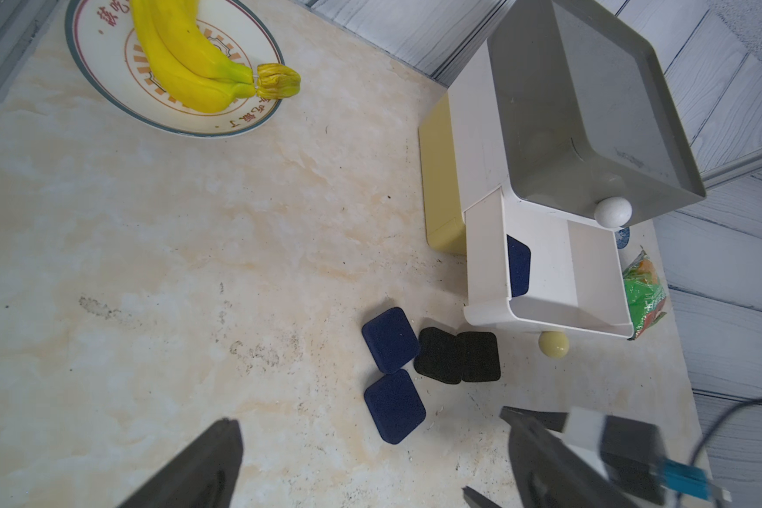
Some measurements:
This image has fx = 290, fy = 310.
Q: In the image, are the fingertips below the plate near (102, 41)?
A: yes
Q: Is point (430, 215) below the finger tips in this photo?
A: no
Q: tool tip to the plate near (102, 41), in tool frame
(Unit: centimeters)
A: left: 26 centimeters; up: 14 centimeters; forward: 29 centimeters
